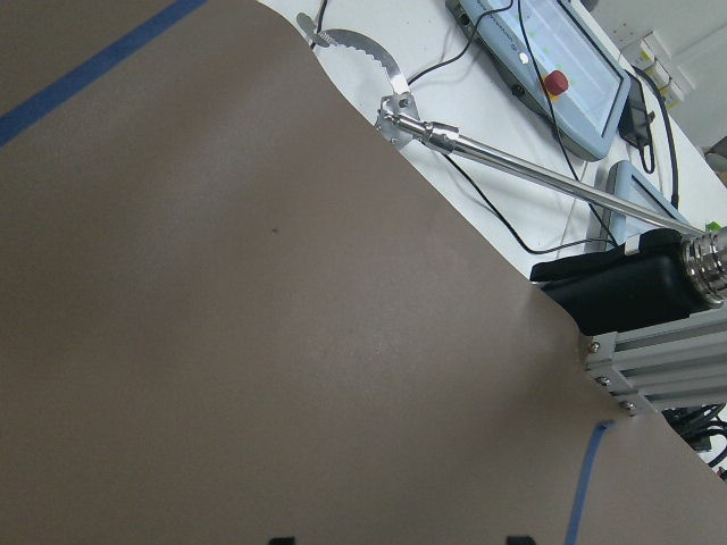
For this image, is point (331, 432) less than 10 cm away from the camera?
No.
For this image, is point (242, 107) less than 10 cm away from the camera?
No.
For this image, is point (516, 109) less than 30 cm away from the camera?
No.
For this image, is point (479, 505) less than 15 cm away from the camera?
No.
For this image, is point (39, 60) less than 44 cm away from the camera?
Yes.
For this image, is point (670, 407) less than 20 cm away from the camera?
No.
